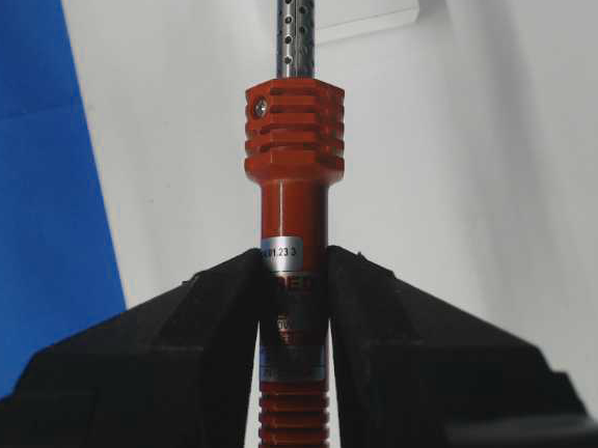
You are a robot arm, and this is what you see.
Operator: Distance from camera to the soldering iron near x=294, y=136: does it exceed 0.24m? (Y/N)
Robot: N.
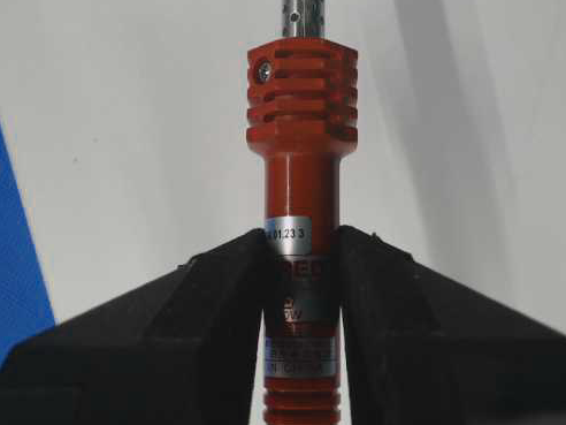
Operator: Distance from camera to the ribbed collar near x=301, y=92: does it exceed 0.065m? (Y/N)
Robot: Y.
